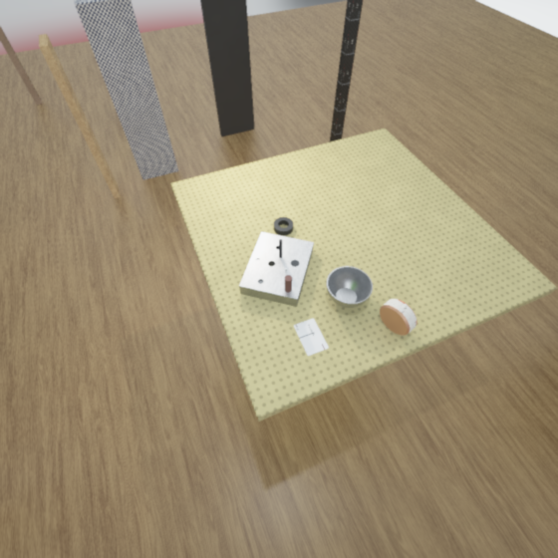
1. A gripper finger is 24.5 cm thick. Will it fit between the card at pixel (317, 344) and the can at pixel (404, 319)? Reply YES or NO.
NO
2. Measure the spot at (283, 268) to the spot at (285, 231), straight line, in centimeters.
15.2 cm
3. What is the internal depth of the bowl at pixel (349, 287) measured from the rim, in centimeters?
5.4 cm
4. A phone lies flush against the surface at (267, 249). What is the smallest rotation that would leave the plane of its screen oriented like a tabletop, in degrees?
0°
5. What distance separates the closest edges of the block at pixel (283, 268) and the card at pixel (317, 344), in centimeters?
4.5 cm
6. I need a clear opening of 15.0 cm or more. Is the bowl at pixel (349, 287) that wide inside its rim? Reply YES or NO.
NO
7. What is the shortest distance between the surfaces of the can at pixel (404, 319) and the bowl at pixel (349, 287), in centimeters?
3.5 cm
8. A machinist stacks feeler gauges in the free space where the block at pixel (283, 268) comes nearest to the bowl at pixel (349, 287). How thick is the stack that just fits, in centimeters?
6.1 cm
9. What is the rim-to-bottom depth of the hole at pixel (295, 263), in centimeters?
1.6 cm
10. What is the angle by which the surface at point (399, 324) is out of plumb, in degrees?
0°
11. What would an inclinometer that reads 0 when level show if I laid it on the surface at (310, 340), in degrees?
0°
